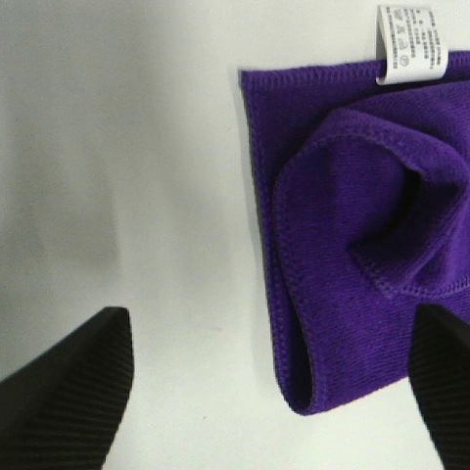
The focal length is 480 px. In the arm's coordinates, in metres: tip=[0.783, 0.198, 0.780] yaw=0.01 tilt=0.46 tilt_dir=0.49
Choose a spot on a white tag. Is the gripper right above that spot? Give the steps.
White tag: pixel (415, 48)
Going straight down, the gripper lands at: (211, 286)
Offset right in the image ≈ 0.077 m
Offset up in the image ≈ 0.083 m
Image right, in the arm's axes = (cos(yaw), sin(yaw)) = (cos(0.01), sin(0.01)) = (1.000, 0.010)
Image up, in the arm's axes = (-sin(yaw), cos(yaw)) = (-0.010, 1.000)
Move = offset right × image right + offset up × image up = 0.077 × (1.000, 0.010) + 0.083 × (-0.010, 1.000) = (0.076, 0.084) m
Target = tip + move = (0.783, 0.198) + (0.076, 0.084) = (0.859, 0.282) m
Length of the move = √(0.076² + 0.084²) = 0.113 m
Lined up (within 0.02 m)? 0.113 ≥ 0.02, so no
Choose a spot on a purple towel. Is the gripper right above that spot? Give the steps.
Purple towel: pixel (411, 195)
Going straight down, the gripper lands at: (211, 286)
Offset right in the image ≈ 0.078 m
Offset up in the image ≈ 0.029 m
Image right, in the arm's axes = (cos(yaw), sin(yaw)) = (cos(0.01), sin(0.01)) = (1.000, 0.010)
Image up, in the arm's axes = (-sin(yaw), cos(yaw)) = (-0.010, 1.000)
Move = offset right × image right + offset up × image up = 0.078 × (1.000, 0.010) + 0.029 × (-0.010, 1.000) = (0.078, 0.030) m
Target = tip + move = (0.783, 0.198) + (0.078, 0.030) = (0.861, 0.228) m
Length of the move = √(0.078² + 0.030²) = 0.084 m
Lined up (within 0.02 m)? 0.084 ≥ 0.02, so no
